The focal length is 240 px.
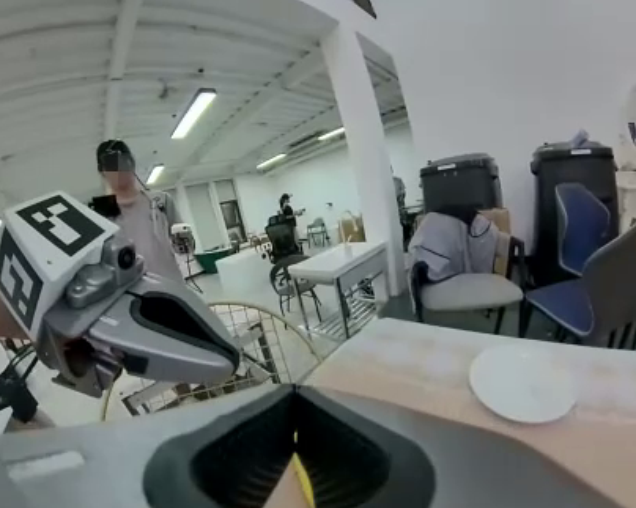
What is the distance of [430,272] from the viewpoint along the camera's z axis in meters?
1.188

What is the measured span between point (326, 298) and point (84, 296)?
289.0 cm

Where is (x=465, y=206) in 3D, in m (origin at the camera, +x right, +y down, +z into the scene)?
(0.850, -0.279, 1.268)

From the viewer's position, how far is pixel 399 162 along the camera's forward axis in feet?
17.277

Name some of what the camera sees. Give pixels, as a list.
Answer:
- plate (525, 386)

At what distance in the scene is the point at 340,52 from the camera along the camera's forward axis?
1804mm

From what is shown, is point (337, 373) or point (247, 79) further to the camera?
point (247, 79)

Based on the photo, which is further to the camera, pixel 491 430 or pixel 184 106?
pixel 184 106

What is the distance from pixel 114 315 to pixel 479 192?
2117mm

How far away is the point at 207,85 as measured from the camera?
2401mm

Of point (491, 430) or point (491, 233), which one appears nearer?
point (491, 430)

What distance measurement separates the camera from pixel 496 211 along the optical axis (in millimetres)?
1464

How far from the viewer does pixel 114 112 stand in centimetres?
182.8

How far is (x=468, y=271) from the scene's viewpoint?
4.137 ft

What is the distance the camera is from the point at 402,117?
4900 mm

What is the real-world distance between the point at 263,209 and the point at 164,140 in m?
2.509

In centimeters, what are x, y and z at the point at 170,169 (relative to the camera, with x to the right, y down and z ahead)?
(-305.0, -184.2, 433.1)

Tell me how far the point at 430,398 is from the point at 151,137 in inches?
170.81
